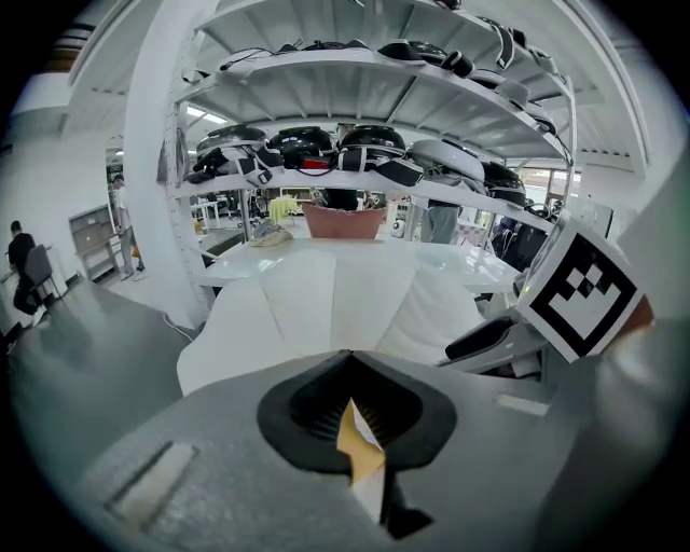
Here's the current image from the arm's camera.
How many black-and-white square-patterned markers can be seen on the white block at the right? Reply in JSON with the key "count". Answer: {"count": 1}
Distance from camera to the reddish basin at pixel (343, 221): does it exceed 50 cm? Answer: Yes
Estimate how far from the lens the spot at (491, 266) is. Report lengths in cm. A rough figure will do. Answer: 83
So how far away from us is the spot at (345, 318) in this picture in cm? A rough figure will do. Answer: 47
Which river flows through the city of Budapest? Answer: The Danube
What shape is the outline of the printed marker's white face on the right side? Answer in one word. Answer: Square
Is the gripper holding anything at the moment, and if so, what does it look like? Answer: It seems to have a small, pointed yellow and white piece at its opening, though I can't tell what that is.
